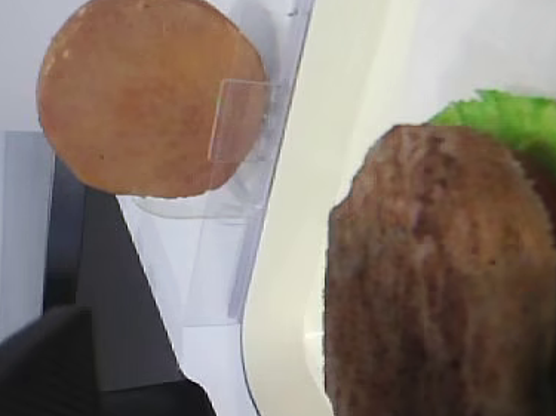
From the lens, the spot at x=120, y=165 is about 32cm away.
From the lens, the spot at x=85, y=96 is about 31cm away.
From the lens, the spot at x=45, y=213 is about 90cm away.
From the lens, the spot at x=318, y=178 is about 27cm away.
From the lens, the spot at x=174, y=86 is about 32cm away.
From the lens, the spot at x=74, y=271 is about 91cm away.
